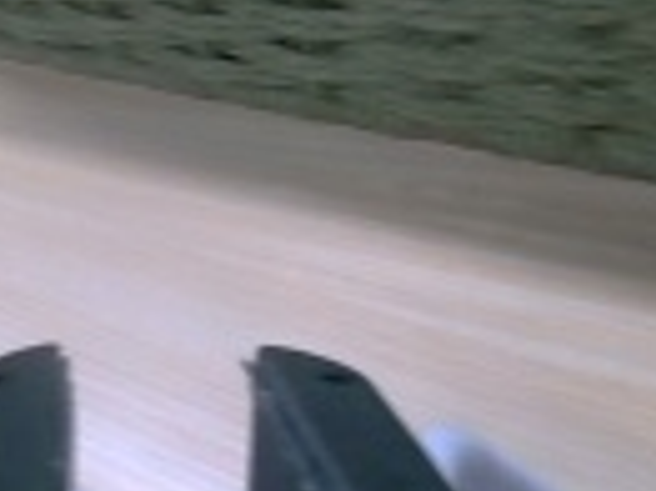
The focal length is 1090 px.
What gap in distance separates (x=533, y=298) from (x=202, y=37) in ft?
0.29

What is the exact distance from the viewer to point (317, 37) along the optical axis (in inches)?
8.68

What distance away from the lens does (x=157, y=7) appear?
0.781 ft

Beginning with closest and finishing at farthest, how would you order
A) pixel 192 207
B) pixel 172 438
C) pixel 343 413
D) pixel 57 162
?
pixel 343 413
pixel 172 438
pixel 192 207
pixel 57 162

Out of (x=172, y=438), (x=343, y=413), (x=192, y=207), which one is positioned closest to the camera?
(x=343, y=413)

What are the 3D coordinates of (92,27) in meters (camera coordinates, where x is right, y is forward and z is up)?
(-0.055, 0.255, 0.051)

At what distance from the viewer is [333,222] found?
220 millimetres

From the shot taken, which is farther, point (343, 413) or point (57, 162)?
point (57, 162)

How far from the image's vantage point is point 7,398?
0.293 feet

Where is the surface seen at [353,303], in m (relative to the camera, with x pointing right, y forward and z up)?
(0.004, 0.206, -0.011)

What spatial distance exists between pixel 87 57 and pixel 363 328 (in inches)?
4.26

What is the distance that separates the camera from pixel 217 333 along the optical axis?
20.8cm

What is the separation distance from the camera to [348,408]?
92 mm

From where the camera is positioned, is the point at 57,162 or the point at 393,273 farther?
the point at 57,162

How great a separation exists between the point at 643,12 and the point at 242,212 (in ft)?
0.27

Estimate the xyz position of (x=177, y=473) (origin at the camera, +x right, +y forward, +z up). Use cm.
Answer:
(-2.6, 18.8, -4.0)

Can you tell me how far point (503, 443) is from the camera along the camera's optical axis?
0.18m

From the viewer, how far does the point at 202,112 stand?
25.1 cm

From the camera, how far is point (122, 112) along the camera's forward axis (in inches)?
10.17

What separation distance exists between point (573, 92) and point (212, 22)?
0.07 m

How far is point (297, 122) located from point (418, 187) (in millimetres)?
35

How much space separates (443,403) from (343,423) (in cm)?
10.1

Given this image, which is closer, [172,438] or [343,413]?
[343,413]
